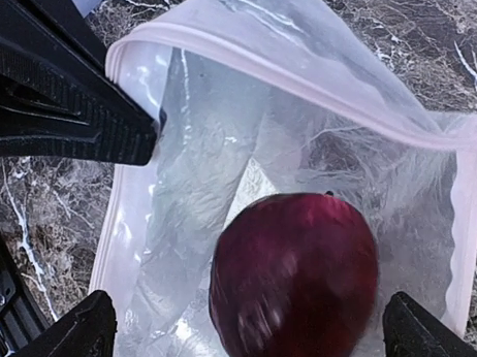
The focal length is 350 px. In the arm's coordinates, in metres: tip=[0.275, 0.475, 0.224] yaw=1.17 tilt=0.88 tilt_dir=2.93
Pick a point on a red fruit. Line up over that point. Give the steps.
Red fruit: pixel (307, 341)
Spot straight below the gripper: (305, 291)
Error right in the image: about 0.016 m
Error up in the image: about -0.009 m
Image right, in the arm's axes = (cos(yaw), sin(yaw)) = (cos(1.17), sin(1.17)) = (0.390, 0.921)
Image up, in the arm's axes = (-sin(yaw), cos(yaw)) = (-0.921, 0.390)
Move = error right * image right + error up * image up = 0.016 * (0.390, 0.921) + (-0.009) * (-0.921, 0.390) = (0.015, 0.011) m
Goal = tip + move = (0.275, 0.475) + (0.015, 0.011) = (0.290, 0.486) m
Length of the move = sqrt(0.015^2 + 0.011^2) = 0.019 m
Already lined up (within 0.02 m)? 0.019 < 0.02, so yes
